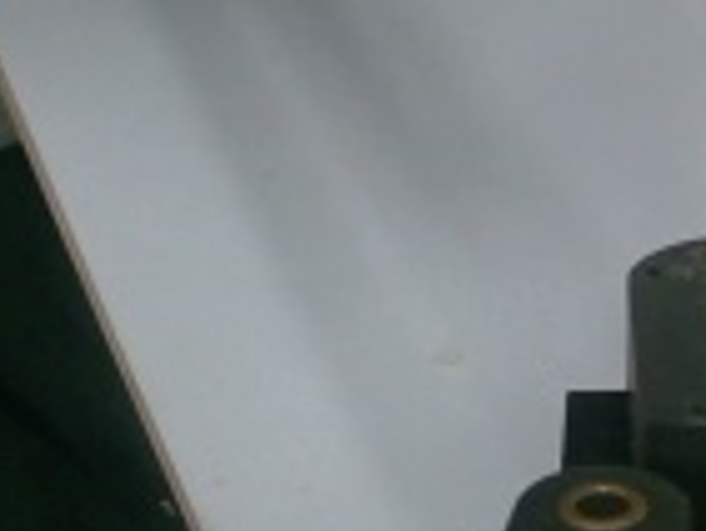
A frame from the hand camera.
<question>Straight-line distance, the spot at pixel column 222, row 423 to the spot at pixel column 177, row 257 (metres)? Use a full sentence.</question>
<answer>A straight line from the spot at pixel column 222, row 423 to the spot at pixel column 177, row 257 would be 0.036m long.</answer>
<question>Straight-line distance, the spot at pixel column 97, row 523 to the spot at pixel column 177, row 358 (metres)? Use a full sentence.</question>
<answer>A straight line from the spot at pixel column 97, row 523 to the spot at pixel column 177, row 358 would be 0.037m long.</answer>
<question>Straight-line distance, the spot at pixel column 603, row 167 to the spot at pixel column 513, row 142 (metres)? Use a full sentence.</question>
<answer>A straight line from the spot at pixel column 603, row 167 to the spot at pixel column 513, row 142 would be 0.018m long.</answer>
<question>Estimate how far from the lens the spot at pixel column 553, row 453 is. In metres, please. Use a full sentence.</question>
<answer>The distance between the lens and the spot at pixel column 553, row 453 is 0.166m.</answer>
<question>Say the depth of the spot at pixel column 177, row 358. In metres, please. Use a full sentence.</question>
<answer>From where the picture was taken, the spot at pixel column 177, row 358 is about 0.202m away.</answer>
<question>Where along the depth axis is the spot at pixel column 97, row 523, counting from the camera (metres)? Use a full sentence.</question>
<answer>The spot at pixel column 97, row 523 lies at roughly 0.214m from the camera.</answer>
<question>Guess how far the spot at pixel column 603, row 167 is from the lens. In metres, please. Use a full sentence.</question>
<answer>The z-distance from the camera to the spot at pixel column 603, row 167 is 0.189m.</answer>
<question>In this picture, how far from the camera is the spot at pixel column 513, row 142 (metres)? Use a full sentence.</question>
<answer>The range from the camera to the spot at pixel column 513, row 142 is 0.198m.</answer>
